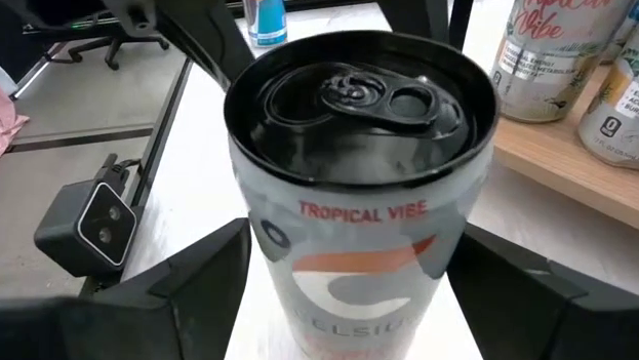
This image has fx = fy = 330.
Please tell me the depth of the spot at pixel 210,205 as seen from the camera. Use a full sentence. -> The camera is separated from the spot at pixel 210,205 by 0.247 metres.
What is the distance between the spot at pixel 611,152 and the spot at pixel 101,222, measured point to point? Use a full sentence. -> The distance from the spot at pixel 611,152 to the spot at pixel 101,222 is 0.298 metres.
I want to know how far the spot at pixel 101,222 is from the camera. Use a full sentence. -> Measured from the camera, the spot at pixel 101,222 is 0.195 metres away.
depth from camera for the spot at pixel 78,124
Use a full sentence. -> Along the camera's viewing axis, the spot at pixel 78,124 is 1.572 metres out.
When you look at this picture and think about how far things are from the camera, which would you say is nearer, the spot at pixel 611,152 or the spot at pixel 9,56? Use a full sentence. -> Looking at the spot at pixel 611,152 and the spot at pixel 9,56, what sits nearer the lens is the spot at pixel 611,152.
What is the depth value of the spot at pixel 132,67? Use a full sentence. -> The distance between the camera and the spot at pixel 132,67 comes out to 1.977 metres.
At what distance from the camera does the spot at pixel 463,281 appear? Use a full sentence. -> From where the picture was taken, the spot at pixel 463,281 is about 0.094 metres away.
Estimate the distance that separates the spot at pixel 9,56 and the spot at pixel 463,281. Use a full sentence. -> The straight-line distance between the spot at pixel 9,56 and the spot at pixel 463,281 is 2.440 metres.
